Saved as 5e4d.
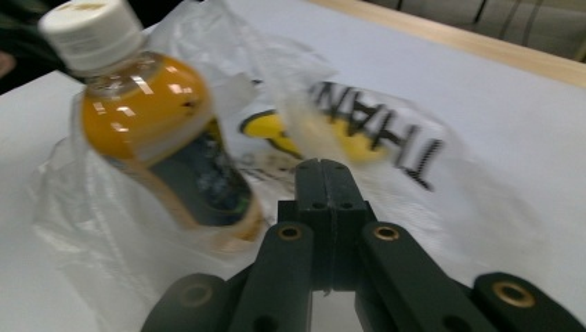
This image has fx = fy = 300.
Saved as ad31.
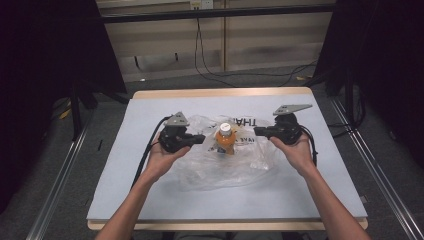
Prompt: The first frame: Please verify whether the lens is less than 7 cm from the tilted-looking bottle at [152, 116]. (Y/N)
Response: N

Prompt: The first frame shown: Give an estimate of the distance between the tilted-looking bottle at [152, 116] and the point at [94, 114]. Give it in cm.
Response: 2.1 cm

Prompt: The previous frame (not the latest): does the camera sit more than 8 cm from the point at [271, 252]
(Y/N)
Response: N

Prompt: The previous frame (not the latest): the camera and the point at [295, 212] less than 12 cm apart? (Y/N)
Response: Y

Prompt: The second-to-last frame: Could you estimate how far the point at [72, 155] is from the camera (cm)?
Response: Close to 29.3 cm.

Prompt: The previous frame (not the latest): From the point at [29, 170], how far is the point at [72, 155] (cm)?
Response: My estimate is 5.1 cm.

